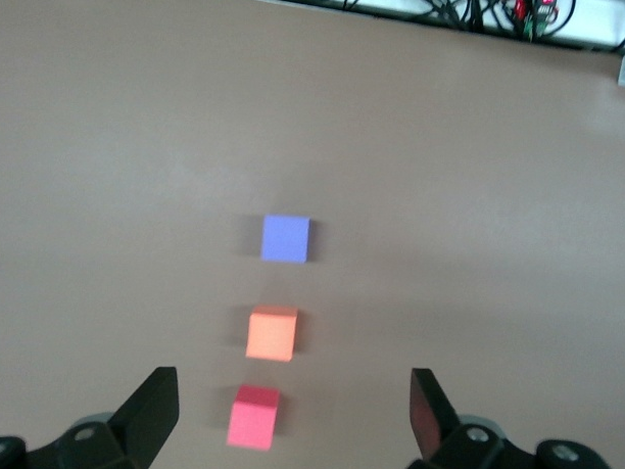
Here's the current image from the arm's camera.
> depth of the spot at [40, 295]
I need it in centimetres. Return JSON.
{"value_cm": 59.7}
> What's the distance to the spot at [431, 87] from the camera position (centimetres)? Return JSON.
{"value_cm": 59.0}
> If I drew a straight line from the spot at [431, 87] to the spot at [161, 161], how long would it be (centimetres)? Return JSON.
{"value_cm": 41.6}
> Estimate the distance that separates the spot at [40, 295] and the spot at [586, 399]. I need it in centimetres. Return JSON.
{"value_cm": 86.7}
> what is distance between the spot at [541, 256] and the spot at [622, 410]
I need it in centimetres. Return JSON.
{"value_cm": 28.5}
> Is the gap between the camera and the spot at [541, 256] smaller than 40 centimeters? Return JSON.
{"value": false}
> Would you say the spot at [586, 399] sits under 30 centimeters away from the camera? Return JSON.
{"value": false}
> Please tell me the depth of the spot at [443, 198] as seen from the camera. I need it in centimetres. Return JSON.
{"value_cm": 59.8}
